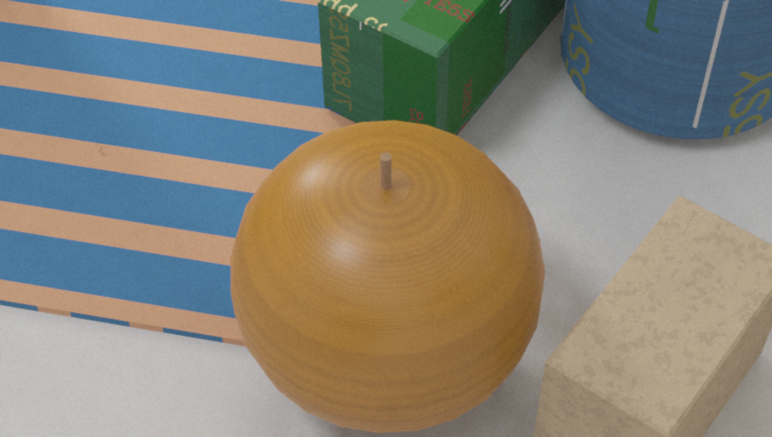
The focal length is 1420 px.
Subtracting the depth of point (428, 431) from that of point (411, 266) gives -5.3 cm.
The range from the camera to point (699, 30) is 37.9 cm.
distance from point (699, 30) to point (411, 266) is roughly 12.1 cm
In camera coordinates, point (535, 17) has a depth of 43.2 cm.
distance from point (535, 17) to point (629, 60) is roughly 4.4 cm
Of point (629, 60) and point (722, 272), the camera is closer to point (722, 272).
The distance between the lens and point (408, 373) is 31.4 cm.
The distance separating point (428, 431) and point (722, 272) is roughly 8.5 cm.
